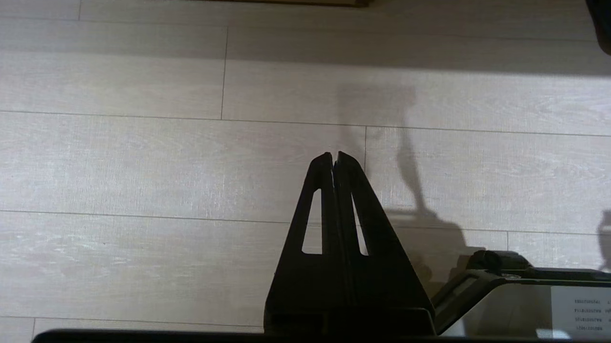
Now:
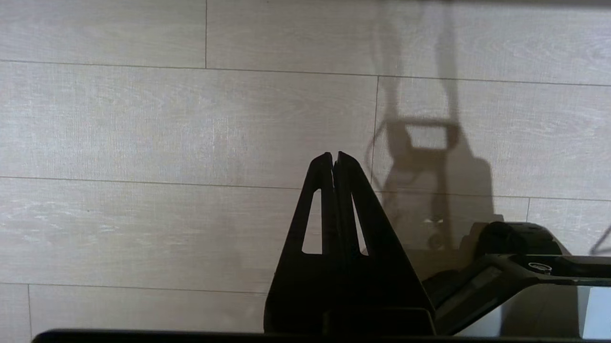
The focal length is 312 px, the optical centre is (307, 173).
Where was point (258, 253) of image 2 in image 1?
[260, 285]
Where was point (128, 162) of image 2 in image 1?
[146, 198]
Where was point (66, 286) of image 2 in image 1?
[71, 320]
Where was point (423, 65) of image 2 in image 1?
[402, 118]
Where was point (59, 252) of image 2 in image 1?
[71, 284]
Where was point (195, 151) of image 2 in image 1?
[207, 189]
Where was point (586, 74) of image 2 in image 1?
[539, 125]
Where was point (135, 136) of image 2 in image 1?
[156, 176]
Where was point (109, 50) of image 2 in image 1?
[141, 105]
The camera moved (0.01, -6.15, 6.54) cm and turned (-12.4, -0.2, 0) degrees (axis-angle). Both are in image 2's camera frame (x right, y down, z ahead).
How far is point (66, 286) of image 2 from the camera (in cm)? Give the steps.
Match in image 1: (71, 320)
Lens distortion: small
Corrected for the turn = (71, 320) rotated by (12.4, 0.2, 0) degrees = (90, 244)
Shift in y = 244 - 286 = -42 px
Pixels from centre = 244 - 173 = 71 px
Depth = (focal length * move down - pixels from centre * move ahead) / shift = (312 * (-6.15) - 71 * 6.54) / (-42) = (-1918.8 - 464.34) / (-42) = -2383.14 / (-42) = 56.7 cm
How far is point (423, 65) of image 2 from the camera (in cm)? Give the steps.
Match in image 1: (402, 118)
Lens distortion: small
Corrected for the turn = (402, 118) rotated by (12.4, 0.2, 0) degrees = (409, 44)
Shift in y = 44 - 65 = -21 px
Pixels from centre = 44 - 173 = -129 px
Depth = (focal length * move down - pixels from centre * move ahead) / shift = (312 * (-6.15) - (-129) * 6.54) / (-21) = (-1918.8 - (-843.66)) / (-21) = -1075.14 / (-21) = 51.2 cm
